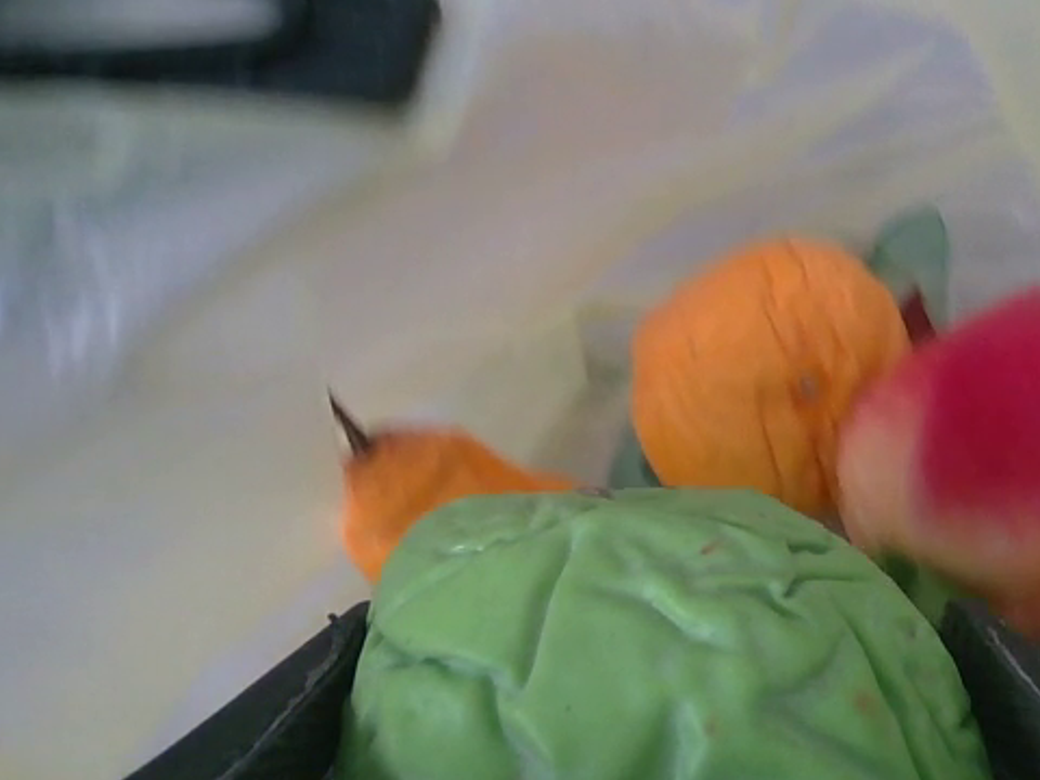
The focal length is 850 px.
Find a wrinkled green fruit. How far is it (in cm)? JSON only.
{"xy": [646, 674], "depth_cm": 7.1}
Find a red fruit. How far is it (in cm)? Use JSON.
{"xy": [989, 447], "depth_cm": 15.1}
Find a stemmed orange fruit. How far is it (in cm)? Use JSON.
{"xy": [436, 475], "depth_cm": 17.5}
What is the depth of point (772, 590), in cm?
7.7
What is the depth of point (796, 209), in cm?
28.7
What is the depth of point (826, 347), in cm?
18.3
